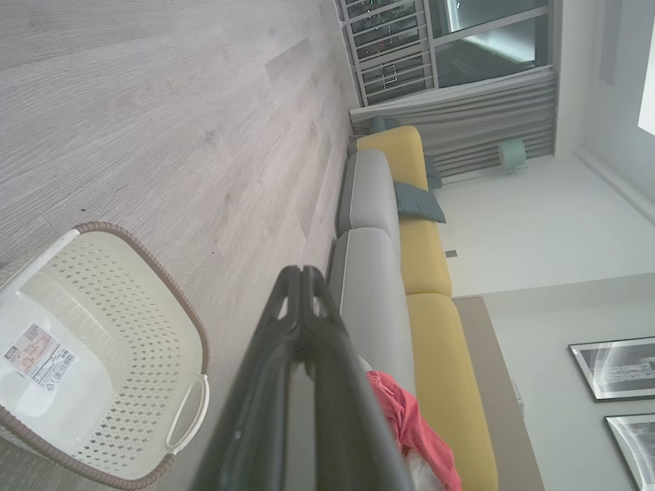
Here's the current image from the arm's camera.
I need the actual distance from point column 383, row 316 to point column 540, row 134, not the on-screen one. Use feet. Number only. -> 11.4
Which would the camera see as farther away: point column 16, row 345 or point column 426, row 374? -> point column 426, row 374
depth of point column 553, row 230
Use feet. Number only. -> 9.6
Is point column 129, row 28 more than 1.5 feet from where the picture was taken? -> Yep.
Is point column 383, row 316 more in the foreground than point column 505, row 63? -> Yep.
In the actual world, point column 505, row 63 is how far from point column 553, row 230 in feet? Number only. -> 7.4
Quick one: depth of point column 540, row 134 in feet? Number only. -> 12.2
